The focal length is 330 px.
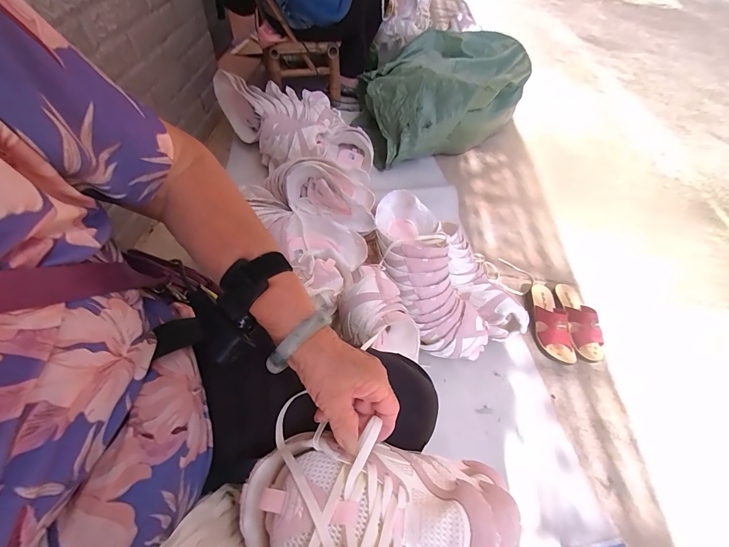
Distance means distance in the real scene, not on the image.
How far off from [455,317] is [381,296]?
25.7cm

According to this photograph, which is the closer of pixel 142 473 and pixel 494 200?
pixel 142 473

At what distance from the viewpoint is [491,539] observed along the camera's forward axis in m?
0.28

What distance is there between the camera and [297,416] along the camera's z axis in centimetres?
33.7

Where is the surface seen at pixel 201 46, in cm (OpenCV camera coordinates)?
(-51.4, -71.9, 105.2)

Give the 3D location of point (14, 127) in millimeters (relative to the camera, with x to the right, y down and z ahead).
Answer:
(-175, -73, 166)

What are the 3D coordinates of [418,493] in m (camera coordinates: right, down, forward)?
(0.048, 0.197, 0.297)

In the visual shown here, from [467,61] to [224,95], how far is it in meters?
0.82

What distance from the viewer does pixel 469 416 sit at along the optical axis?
739 millimetres

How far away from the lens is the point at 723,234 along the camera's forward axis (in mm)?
1262

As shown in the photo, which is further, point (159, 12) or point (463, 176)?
point (463, 176)

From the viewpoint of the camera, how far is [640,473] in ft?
2.35

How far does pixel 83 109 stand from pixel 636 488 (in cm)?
104.0

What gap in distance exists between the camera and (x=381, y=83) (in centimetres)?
114.3

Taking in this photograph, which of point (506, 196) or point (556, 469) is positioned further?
point (506, 196)

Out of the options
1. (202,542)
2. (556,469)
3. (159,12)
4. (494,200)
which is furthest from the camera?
(494,200)

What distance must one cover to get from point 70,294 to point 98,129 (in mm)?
108

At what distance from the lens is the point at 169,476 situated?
26.1 cm

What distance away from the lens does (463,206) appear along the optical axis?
1152 mm

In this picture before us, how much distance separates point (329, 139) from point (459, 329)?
0.73 metres

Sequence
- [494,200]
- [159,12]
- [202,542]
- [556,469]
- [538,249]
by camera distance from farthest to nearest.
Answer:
[494,200] > [538,249] > [159,12] > [556,469] > [202,542]

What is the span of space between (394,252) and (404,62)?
883mm

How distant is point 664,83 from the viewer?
6.555ft
